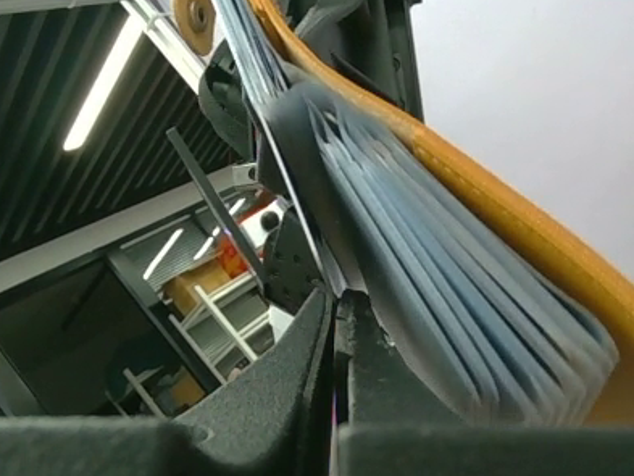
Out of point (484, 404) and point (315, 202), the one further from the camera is point (315, 202).
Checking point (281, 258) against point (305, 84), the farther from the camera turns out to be point (281, 258).
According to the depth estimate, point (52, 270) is 438.4 cm from the camera.
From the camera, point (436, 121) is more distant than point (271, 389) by 60.7 cm.
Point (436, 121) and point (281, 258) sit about 35.3 cm from each other.
